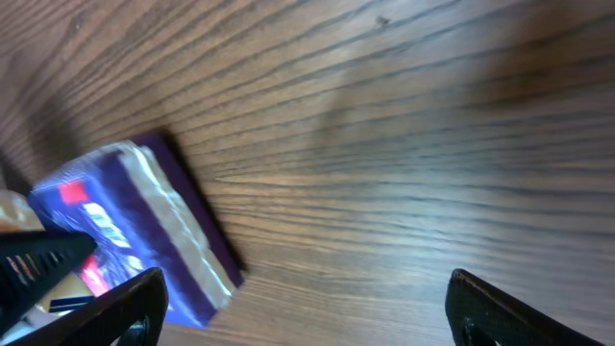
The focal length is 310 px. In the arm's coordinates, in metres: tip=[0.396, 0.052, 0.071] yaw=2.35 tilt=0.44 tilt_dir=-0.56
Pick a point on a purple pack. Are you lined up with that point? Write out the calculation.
Purple pack: at (120, 196)
Where the gripper would land: (369, 171)
Error right in the picture ≈ -0.136 m
Error up in the picture ≈ -0.028 m
Picture right, in the arm's axes = (cos(yaw), sin(yaw)) = (cos(2.35), sin(2.35)) = (-0.703, 0.711)
Picture up, in the arm's axes = (-sin(yaw), cos(yaw)) = (-0.711, -0.703)
Move = error right × picture right + error up × picture up = -0.136 × (-0.703, 0.711) + (-0.028) × (-0.711, -0.703) = (0.116, -0.077) m
New position = tip + move = (0.396, 0.052) + (0.116, -0.077) = (0.512, -0.025) m
Length of the move = √(0.116² + (-0.077)²) = 0.139 m
Lined up (within 0.02 m)? 0.139 ≥ 0.02, so no
